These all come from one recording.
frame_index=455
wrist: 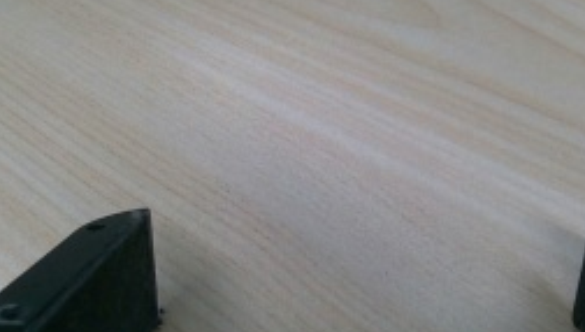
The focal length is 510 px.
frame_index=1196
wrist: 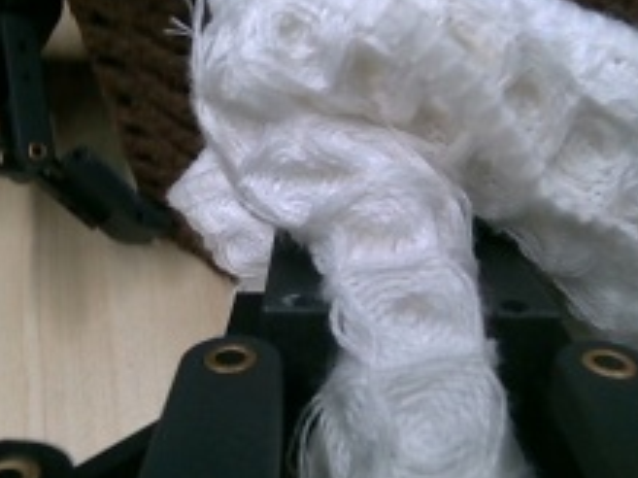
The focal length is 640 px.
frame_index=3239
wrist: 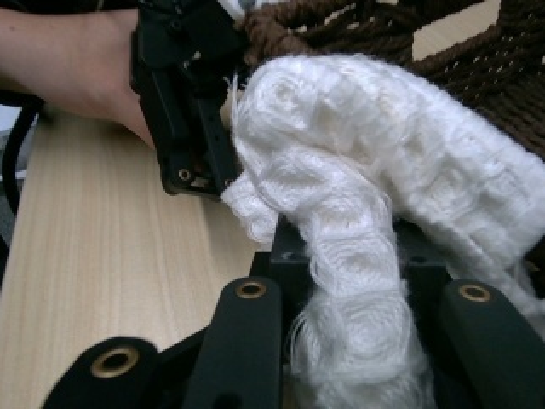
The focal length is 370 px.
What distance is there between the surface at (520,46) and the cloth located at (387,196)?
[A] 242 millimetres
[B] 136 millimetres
[A]
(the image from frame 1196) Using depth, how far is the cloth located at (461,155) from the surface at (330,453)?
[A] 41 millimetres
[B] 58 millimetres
[A]
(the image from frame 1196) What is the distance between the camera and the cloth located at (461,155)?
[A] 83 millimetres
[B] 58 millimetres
[A]
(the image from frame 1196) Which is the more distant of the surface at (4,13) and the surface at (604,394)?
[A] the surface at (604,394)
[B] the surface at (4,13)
[B]
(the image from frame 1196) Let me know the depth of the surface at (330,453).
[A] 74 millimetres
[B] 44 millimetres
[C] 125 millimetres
[A]
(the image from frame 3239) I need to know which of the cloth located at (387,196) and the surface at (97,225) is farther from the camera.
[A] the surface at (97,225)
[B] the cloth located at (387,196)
[A]
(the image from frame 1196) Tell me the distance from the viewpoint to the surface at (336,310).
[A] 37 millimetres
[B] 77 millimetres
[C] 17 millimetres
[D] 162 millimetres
[B]
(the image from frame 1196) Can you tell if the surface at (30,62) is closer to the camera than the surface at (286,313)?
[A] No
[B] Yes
[A]
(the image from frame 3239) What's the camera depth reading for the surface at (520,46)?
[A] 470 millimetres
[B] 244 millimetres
[B]
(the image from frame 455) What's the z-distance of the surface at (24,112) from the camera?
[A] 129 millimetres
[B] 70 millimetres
[A]
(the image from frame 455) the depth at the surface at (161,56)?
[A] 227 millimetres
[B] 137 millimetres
[B]
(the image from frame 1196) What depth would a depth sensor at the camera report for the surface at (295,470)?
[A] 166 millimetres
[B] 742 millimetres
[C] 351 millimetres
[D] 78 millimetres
[D]
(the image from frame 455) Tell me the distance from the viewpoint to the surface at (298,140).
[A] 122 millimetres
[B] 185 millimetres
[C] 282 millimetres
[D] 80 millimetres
[A]
